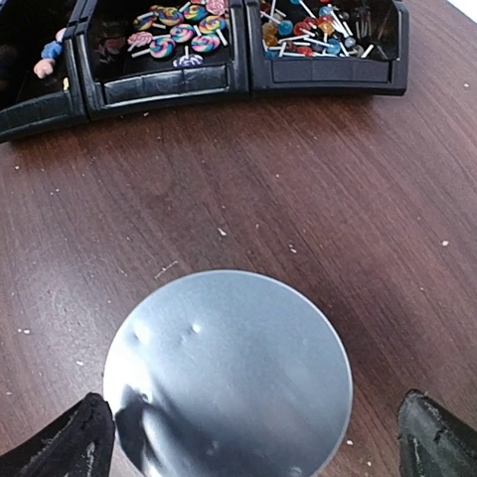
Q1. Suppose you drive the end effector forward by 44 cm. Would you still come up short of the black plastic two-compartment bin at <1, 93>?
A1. no

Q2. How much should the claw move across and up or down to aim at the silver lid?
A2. 0.8 cm to the left, 0.7 cm up

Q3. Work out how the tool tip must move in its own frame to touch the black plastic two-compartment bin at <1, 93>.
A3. 23.3 cm to the left, 11.4 cm up, 20.6 cm forward

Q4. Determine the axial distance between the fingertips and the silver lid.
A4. 1.0 cm

